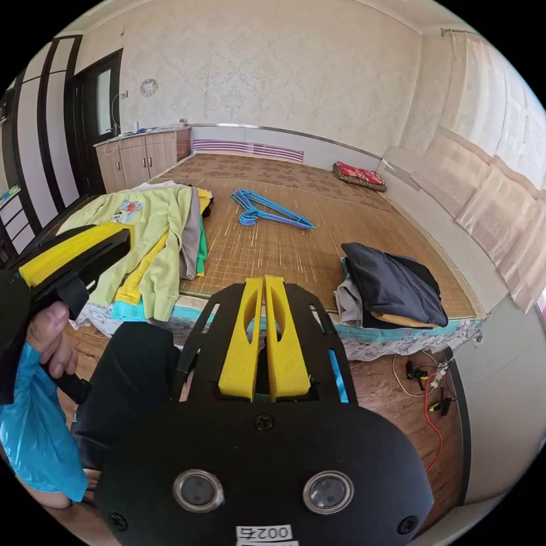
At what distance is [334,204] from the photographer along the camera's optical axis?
128.3 centimetres

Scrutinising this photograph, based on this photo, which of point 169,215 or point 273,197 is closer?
point 169,215

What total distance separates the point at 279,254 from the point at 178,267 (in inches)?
15.08

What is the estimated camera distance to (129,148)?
1468 millimetres

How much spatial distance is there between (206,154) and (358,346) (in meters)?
2.570

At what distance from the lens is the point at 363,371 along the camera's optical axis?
1.018 metres

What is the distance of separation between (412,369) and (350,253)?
112.4cm

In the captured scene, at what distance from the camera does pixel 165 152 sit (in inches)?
63.22

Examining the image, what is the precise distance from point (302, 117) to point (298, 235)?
1976mm

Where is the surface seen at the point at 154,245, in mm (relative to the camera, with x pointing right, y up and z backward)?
(-423, 101, -569)

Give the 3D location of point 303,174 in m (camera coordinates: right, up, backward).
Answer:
(0.342, 1.067, -1.809)

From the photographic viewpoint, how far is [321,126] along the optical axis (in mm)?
1833

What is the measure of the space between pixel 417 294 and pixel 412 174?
6.212 ft

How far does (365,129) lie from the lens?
5.920ft

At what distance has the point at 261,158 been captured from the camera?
2074mm

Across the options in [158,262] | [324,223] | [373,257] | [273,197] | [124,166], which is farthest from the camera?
[124,166]

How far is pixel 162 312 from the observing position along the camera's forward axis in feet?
1.469

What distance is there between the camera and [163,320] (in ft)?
1.464

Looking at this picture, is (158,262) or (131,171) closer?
(158,262)

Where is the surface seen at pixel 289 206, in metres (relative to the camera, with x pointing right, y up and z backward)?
(0.105, 0.415, -1.095)

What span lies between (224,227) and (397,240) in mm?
1116

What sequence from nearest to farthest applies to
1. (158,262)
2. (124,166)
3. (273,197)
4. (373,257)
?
1. (158,262)
2. (373,257)
3. (273,197)
4. (124,166)

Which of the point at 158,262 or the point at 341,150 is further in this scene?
the point at 341,150
